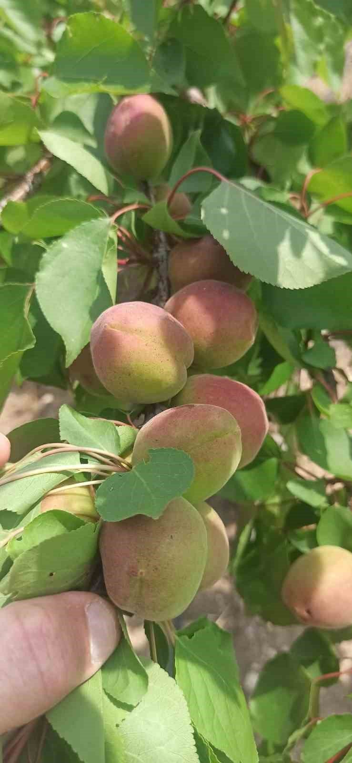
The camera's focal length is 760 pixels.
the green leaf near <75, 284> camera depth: 27.0 cm
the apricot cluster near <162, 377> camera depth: 24.2 cm
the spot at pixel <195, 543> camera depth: 21.8 cm
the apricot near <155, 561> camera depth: 21.2 cm
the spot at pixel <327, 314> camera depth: 29.3 cm
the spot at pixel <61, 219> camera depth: 28.7 cm
